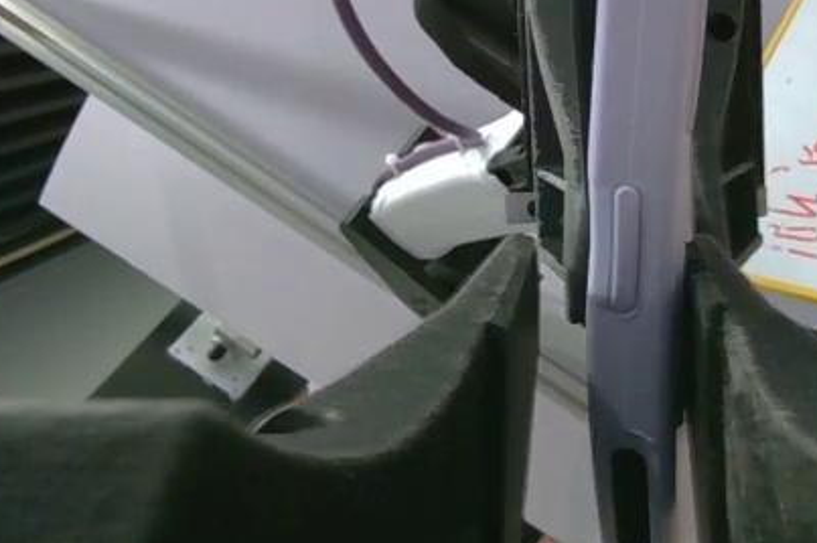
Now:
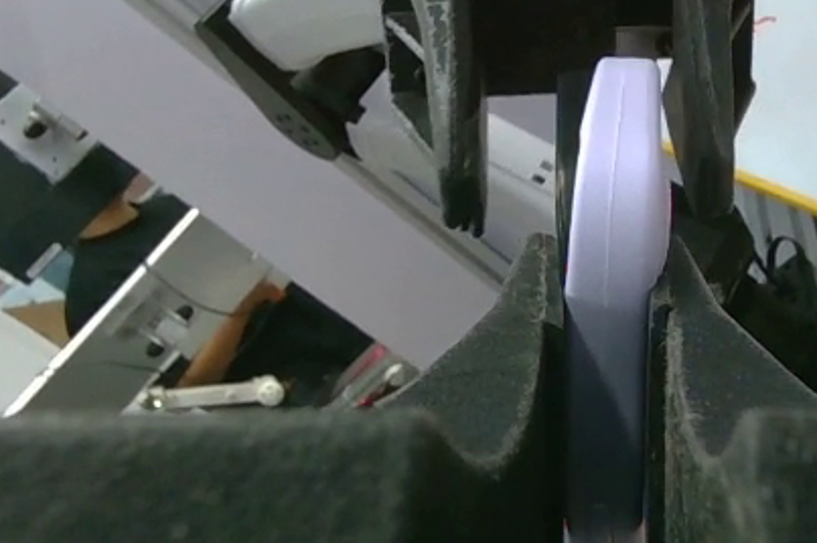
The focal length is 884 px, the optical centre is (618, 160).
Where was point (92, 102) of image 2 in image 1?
[264, 321]
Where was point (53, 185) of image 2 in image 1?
[234, 402]
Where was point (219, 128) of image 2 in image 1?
[376, 330]
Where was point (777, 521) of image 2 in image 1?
on the gripper
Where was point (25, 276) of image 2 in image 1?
hidden
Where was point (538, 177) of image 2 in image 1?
hidden
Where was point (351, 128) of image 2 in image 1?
hidden
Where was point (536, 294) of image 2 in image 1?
on the gripper
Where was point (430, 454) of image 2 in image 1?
on the gripper
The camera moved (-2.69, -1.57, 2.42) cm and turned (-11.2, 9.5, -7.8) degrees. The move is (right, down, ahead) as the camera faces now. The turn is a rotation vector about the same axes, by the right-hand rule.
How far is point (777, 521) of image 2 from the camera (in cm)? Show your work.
In image 1: it moves with the camera, so can't triangulate
Estimated depth ≈ 3.2 cm
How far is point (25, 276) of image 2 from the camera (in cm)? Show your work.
In image 1: hidden, so can't triangulate
Estimated depth ≈ 115.0 cm
